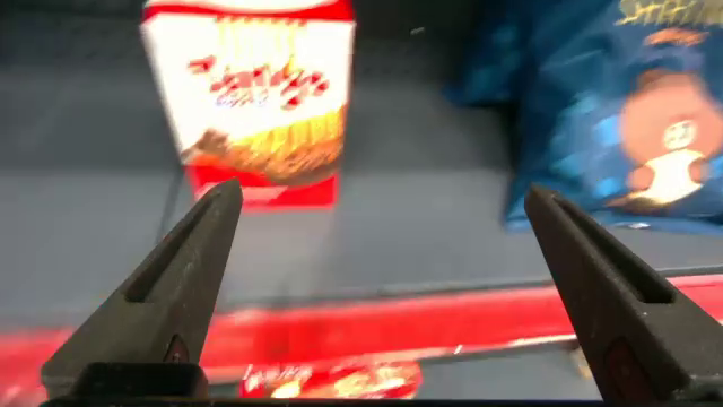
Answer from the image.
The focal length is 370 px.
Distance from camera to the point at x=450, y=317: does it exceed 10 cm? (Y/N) Y.
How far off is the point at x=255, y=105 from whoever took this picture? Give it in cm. 22.3 cm.
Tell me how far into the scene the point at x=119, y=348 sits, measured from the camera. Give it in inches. 2.6 in.
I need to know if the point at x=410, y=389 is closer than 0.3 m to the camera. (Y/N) N.
